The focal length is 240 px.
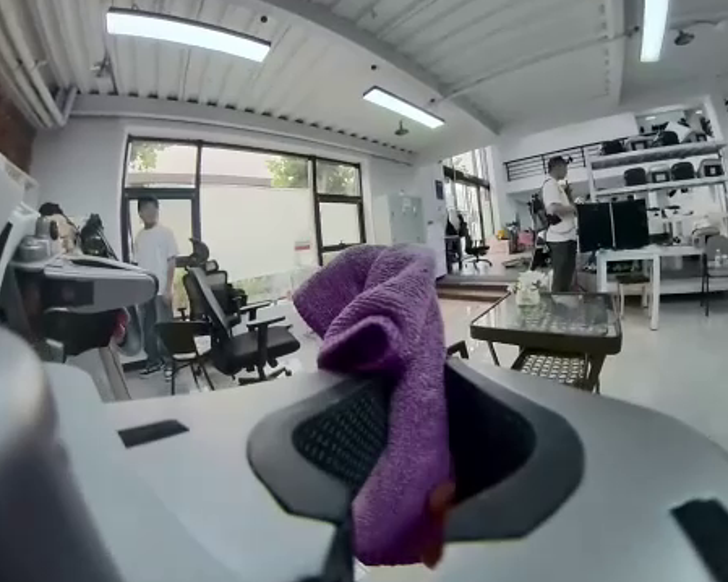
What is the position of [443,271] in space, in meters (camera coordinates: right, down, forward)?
(1.623, -0.373, 4.879)

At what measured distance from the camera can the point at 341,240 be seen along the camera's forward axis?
437.9cm

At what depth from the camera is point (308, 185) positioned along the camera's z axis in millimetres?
3907

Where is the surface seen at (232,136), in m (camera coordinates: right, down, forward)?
(-1.880, -1.945, 2.834)

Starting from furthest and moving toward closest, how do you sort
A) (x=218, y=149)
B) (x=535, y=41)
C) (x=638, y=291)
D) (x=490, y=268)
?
(x=490, y=268) > (x=218, y=149) > (x=638, y=291) > (x=535, y=41)

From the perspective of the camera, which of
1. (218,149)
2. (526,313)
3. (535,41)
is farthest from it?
(218,149)

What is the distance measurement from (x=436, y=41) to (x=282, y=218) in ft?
10.45

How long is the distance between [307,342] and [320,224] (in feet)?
6.52

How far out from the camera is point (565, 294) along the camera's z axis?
116.1 centimetres

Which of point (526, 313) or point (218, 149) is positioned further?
point (218, 149)

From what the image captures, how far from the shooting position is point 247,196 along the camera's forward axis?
11.187 feet

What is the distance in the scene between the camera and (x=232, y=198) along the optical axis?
10.801ft

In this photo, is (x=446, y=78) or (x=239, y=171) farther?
(x=239, y=171)

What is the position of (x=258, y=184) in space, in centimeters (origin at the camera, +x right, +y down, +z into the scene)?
(-165.1, -153.2, 346.9)

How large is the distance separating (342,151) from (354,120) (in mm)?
737

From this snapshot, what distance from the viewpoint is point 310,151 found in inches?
144.21

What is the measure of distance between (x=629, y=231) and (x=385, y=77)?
3.14 metres

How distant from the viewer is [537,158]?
3954 millimetres

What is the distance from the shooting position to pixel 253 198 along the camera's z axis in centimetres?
347.6

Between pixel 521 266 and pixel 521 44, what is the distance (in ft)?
13.74

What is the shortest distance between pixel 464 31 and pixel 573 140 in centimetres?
485.0

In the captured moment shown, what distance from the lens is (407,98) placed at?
253.6 centimetres

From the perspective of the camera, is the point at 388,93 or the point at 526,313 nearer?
the point at 526,313
